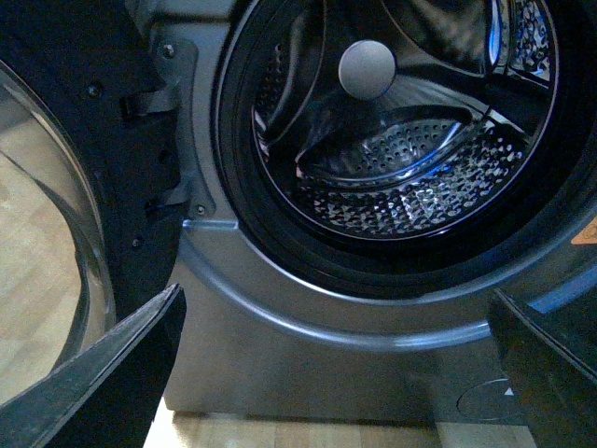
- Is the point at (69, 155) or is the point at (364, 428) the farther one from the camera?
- the point at (364, 428)
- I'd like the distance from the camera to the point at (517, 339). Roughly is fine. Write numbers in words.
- nine centimetres
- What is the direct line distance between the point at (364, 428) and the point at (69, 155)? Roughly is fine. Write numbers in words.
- fifty-nine centimetres
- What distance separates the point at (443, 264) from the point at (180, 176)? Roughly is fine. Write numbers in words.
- thirty-two centimetres
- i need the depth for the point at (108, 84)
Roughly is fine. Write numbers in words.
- twenty-five centimetres
